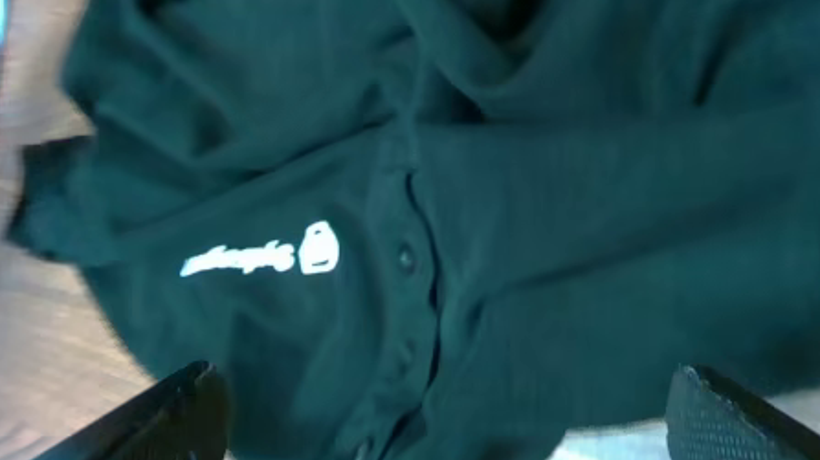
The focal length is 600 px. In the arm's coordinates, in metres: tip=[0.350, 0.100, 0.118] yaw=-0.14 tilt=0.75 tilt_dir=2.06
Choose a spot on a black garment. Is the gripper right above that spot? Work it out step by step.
Black garment: at (657, 154)
Where the gripper would land: (582, 345)
Error right in the image ≈ 0.023 m
Error up in the image ≈ 0.050 m
Image right, in the arm's axes = (cos(yaw), sin(yaw)) = (cos(-0.14), sin(-0.14)) = (0.990, -0.140)
Image up, in the arm's axes = (-sin(yaw), cos(yaw)) = (0.140, 0.990)
Move = error right · image right + error up · image up = 0.023 · (0.990, -0.140) + 0.050 · (0.140, 0.990) = (0.030, 0.046) m
Target = tip + move = (0.350, 0.100) + (0.030, 0.046) = (0.380, 0.146) m
Distance to move = √(0.030² + 0.046²) = 0.055 m
Lined up (within 0.02 m)? 0.055 ≥ 0.02, so no
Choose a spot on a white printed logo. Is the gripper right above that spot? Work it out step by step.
White printed logo: at (274, 255)
Where the gripper would land: (582, 345)
Error right in the image ≈ -0.153 m
Error up in the image ≈ 0.027 m
Image right, in the arm's axes = (cos(yaw), sin(yaw)) = (cos(-0.14), sin(-0.14)) = (0.990, -0.140)
Image up, in the arm's axes = (-sin(yaw), cos(yaw)) = (0.140, 0.990)
Move = error right · image right + error up · image up = -0.153 · (0.990, -0.140) + 0.027 · (0.140, 0.990) = (-0.148, 0.048) m
Target = tip + move = (0.350, 0.100) + (-0.148, 0.048) = (0.202, 0.148) m
Distance to move = √((-0.148)² + 0.048²) = 0.156 m
Lined up (within 0.02 m)? 0.156 ≥ 0.02, so no
